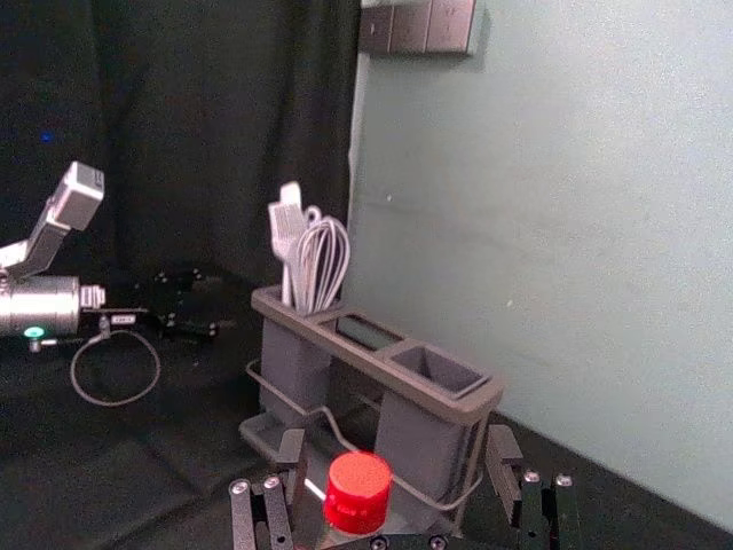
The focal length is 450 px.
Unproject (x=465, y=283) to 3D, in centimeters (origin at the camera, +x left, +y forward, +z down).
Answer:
(-20.2, 91.3, 1.5)

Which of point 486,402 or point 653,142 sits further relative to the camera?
point 653,142

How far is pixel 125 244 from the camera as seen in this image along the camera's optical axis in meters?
0.838

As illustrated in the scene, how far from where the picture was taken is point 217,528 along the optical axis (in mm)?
363

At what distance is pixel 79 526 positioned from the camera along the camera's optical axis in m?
0.348

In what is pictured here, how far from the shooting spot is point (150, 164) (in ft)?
2.674

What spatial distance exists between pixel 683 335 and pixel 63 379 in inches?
33.48

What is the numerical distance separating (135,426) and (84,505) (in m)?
0.099

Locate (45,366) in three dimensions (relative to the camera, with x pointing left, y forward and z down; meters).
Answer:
(0.382, 0.533, 0.108)

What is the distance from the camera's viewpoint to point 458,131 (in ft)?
2.837

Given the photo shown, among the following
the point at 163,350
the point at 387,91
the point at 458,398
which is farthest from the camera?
the point at 387,91

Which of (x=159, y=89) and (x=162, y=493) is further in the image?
(x=159, y=89)

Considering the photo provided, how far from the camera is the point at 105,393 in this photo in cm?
50.0

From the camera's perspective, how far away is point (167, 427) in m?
0.464

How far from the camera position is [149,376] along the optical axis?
54.1cm

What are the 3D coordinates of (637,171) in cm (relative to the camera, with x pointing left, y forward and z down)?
(-41.5, 68.4, -16.0)

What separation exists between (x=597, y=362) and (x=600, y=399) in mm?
66

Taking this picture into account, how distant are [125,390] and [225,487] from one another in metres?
0.192

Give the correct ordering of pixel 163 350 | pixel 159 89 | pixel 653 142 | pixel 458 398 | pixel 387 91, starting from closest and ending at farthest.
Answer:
pixel 458 398
pixel 163 350
pixel 653 142
pixel 159 89
pixel 387 91

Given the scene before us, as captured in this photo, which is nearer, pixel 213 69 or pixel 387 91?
pixel 213 69

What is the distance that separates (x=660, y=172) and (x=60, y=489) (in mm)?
825

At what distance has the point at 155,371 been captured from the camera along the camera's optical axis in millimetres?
553

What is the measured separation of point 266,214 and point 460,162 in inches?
16.86
